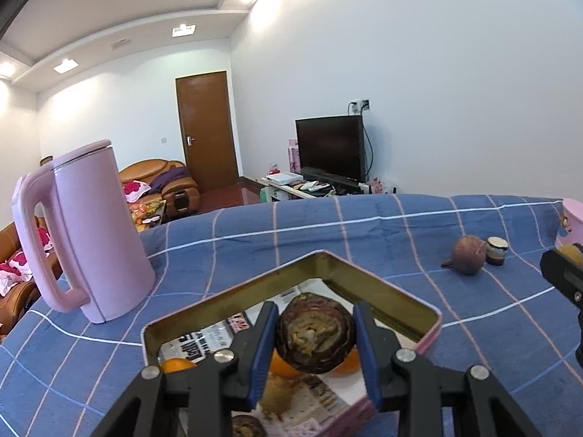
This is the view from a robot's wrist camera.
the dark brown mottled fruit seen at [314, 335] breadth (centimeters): 3.5
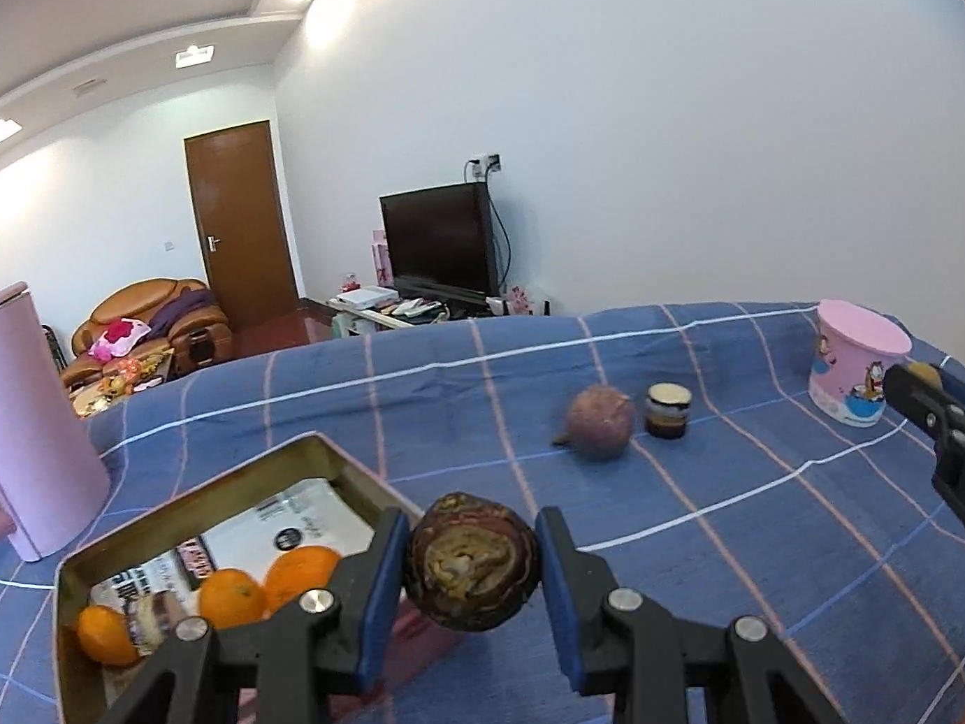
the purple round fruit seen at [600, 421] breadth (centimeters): 4.6
